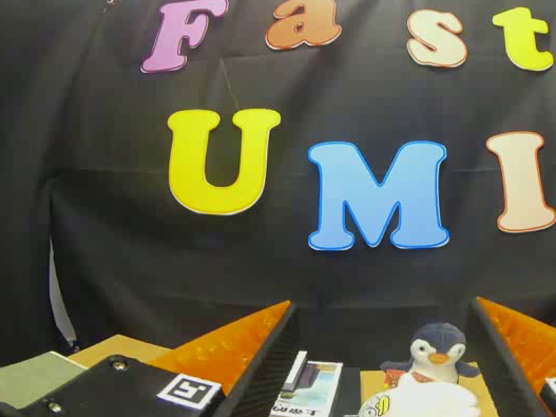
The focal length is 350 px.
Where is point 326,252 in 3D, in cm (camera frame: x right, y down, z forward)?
(11.7, 12.8, 85.9)

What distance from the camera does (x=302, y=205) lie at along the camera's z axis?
2.891 feet

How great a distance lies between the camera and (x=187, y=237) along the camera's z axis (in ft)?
3.082

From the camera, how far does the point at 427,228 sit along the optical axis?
2.583 feet

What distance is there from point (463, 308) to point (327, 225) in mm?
427

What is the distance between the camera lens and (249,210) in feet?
2.985

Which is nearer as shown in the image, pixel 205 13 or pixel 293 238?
pixel 293 238

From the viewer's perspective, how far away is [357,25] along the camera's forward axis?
2.924 feet

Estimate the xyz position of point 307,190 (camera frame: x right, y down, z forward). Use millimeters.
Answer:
(75, -52, 881)

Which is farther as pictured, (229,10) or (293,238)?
(229,10)

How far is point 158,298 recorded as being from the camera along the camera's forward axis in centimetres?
94.4

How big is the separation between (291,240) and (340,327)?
0.286 metres

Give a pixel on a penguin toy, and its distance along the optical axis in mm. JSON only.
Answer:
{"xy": [434, 355], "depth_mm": 503}

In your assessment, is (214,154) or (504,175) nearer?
(504,175)

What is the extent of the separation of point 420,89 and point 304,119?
1.093 ft

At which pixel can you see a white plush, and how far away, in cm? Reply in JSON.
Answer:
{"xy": [420, 413], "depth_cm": 40.5}

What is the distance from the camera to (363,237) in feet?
2.732

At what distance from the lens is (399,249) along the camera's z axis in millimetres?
808

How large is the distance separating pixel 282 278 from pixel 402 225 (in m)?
0.341
